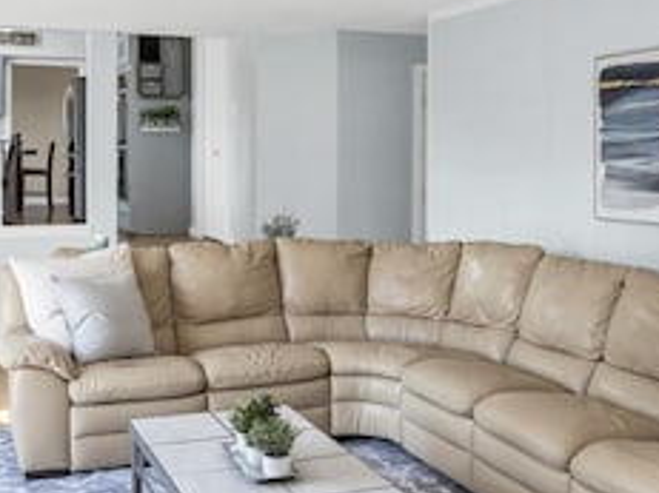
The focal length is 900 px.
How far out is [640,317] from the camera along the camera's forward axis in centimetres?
383

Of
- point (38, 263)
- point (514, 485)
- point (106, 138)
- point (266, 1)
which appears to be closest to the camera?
point (514, 485)

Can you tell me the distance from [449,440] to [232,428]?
1.13 m

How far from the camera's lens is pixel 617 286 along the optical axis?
13.4 ft

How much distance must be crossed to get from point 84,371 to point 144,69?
7143 millimetres

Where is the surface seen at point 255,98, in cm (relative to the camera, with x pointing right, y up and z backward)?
(-64, 126, -750)

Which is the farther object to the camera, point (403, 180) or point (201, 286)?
point (403, 180)

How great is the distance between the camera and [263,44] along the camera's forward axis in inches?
287

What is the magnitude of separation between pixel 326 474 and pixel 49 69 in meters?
10.2

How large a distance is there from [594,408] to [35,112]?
10205mm

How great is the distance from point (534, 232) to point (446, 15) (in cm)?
164

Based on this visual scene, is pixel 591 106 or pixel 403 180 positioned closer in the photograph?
pixel 591 106

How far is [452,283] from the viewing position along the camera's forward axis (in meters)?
5.03

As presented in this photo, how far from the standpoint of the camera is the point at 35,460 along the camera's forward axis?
3998 mm

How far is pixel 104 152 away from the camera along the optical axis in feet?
22.1

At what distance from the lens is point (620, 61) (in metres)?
4.50

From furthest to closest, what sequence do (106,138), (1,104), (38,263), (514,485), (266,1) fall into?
(1,104)
(106,138)
(266,1)
(38,263)
(514,485)

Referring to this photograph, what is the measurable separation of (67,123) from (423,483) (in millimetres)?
8984

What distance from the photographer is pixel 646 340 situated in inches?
149

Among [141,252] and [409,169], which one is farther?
[409,169]

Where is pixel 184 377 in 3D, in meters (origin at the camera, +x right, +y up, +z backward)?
(-0.69, -0.61, -4.25)

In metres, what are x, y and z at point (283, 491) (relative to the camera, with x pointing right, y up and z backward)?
(-0.15, -0.75, -2.86)

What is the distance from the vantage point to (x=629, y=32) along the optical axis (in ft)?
14.7
